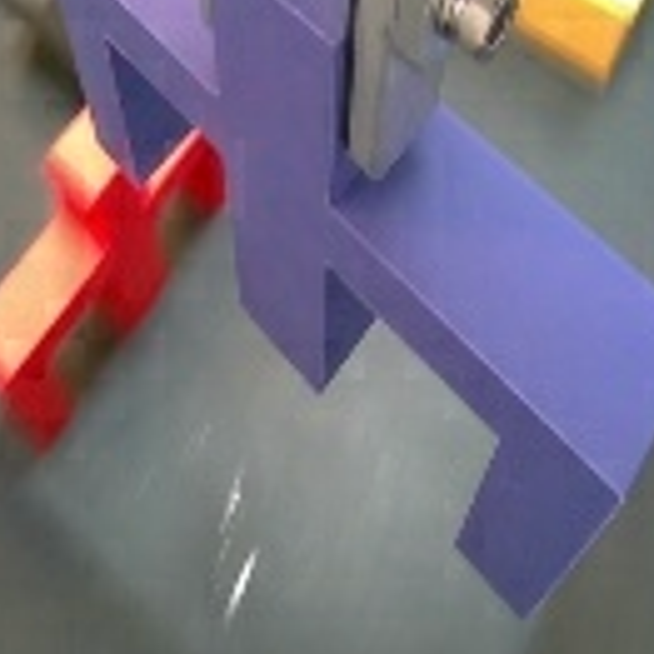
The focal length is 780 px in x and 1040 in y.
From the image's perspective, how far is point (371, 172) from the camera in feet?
0.44

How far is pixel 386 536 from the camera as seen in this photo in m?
0.39

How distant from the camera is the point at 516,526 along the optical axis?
0.16 metres

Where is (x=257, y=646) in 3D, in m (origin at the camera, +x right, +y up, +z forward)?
(-0.033, -0.109, 0.369)

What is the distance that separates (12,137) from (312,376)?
334 mm

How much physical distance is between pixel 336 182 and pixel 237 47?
0.085 feet

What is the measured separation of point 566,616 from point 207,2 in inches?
11.37

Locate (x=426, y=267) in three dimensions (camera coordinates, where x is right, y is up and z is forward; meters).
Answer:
(0.018, 0.008, 0.143)

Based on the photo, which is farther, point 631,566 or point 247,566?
point 247,566

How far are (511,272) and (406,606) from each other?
259mm

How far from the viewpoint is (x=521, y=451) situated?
0.473ft

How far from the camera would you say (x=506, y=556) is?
0.17 meters

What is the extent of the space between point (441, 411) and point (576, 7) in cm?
20.6

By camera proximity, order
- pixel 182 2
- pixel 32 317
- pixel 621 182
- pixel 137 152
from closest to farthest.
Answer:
pixel 182 2 < pixel 137 152 < pixel 32 317 < pixel 621 182

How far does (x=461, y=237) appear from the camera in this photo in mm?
146

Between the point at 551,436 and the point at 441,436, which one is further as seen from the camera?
the point at 441,436

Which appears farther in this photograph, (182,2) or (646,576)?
(646,576)

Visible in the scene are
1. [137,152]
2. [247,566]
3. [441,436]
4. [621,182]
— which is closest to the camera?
[137,152]

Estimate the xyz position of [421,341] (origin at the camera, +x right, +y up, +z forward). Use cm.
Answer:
(1.8, -0.2, 14.9)

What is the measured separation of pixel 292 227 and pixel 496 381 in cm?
4.9

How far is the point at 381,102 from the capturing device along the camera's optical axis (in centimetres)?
12.0

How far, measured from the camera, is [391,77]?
0.385 feet

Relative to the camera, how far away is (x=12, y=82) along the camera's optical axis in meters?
0.47
